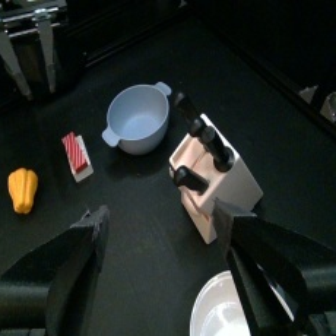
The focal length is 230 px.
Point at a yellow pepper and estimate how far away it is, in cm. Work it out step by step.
Location: (22, 192)
Opposite edges: (8, 191), (35, 191)
Size in pixels = 35 - 8 = 27 px
Real size ≈ 4.7 cm
Distance from the camera = focal length · real size / size in pixels = 230 · 4.7 / 27 = 40.0 cm
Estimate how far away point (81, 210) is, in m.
0.407
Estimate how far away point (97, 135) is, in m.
0.494
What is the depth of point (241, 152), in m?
0.413
